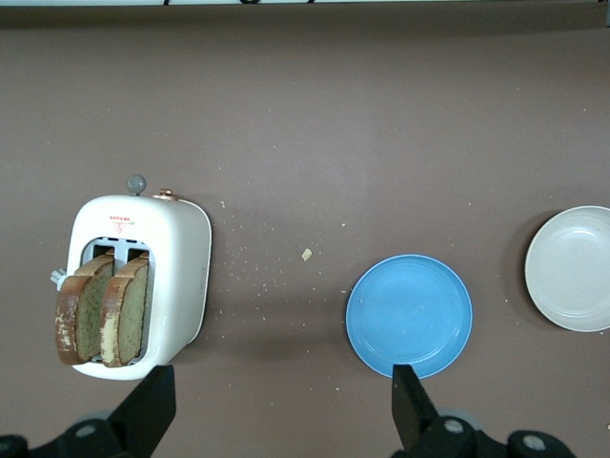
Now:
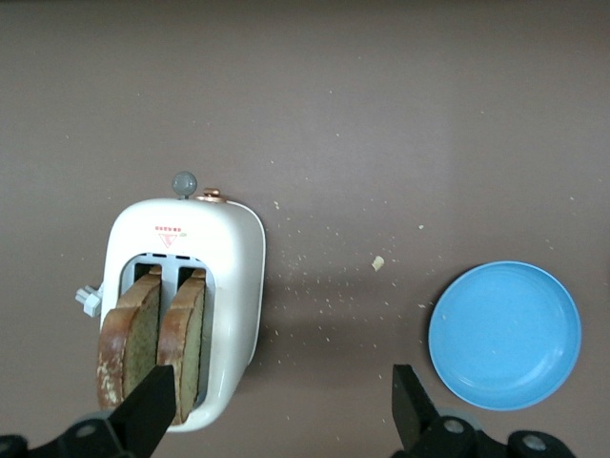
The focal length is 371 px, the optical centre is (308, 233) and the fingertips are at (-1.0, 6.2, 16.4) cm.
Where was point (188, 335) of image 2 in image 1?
[126, 296]
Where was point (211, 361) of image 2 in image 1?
[150, 322]
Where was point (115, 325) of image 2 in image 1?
[71, 287]
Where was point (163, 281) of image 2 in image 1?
[115, 259]
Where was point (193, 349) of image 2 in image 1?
[134, 311]
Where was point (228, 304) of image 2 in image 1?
[166, 278]
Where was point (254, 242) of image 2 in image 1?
[195, 232]
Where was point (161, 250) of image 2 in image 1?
[114, 235]
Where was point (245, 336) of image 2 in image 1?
[185, 306]
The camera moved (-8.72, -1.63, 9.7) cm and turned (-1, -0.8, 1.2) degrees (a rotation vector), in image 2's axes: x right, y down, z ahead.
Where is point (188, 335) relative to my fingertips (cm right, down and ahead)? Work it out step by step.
In image 1: (126, 296)
Lens distortion: small
Corrected for the turn = (126, 296) rotated by (1, 0.8, -1.2) degrees = (134, 293)
Parallax in x = 134 - 188 = -54 px
Pixels from centre = 134 - 308 = -174 px
Depth = (focal length * move right - pixels from centre * move ahead) / parallax = (371 * (-8.72) - (-174) * 9.7) / (-54) = (-3235.12 - (-1687.8)) / (-54) = -1547.32 / (-54) = 28.7 cm
Right of the camera ~ -9.4 cm
Down from the camera ~ 8.0 cm
From the fingertips = (right, down, depth) - fingertips = (-9.4, 8.0, 28.7) - (-1.0, 6.2, 16.4) = (-8.4, 1.8, 12.3) cm
Between the fingers? no
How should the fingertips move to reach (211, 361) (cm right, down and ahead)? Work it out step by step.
In image 1: (150, 322)
Lens distortion: small
Corrected for the turn = (150, 322) rotated by (1, 0.8, -1.2) degrees = (159, 318)
Parallax in x = 159 - 211 = -52 px
Pixels from centre = 159 - 308 = -149 px
Depth = (focal length * move right - pixels from centre * move ahead) / parallax = (371 * (-8.72) - (-149) * 9.7) / (-52) = (-3235.12 - (-1445.3)) / (-52) = -1789.82 / (-52) = 34.4 cm
Right of the camera ~ -9.1 cm
Down from the camera ~ 12.0 cm
From the fingertips = (right, down, depth) - fingertips = (-9.1, 12.0, 34.4) - (-1.0, 6.2, 16.4) = (-8.1, 5.8, 18.0) cm
Between the fingers? no
